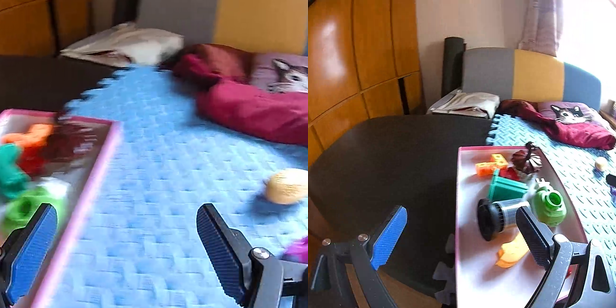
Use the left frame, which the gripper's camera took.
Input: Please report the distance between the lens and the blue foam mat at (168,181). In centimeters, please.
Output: 25.9 centimeters
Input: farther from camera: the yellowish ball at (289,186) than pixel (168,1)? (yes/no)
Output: no
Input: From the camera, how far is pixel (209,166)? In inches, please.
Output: 11.0 inches
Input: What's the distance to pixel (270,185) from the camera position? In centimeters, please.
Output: 23.1 centimeters
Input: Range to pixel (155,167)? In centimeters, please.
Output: 27.3 centimeters
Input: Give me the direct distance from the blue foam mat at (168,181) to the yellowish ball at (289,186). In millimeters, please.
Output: 141 millimeters
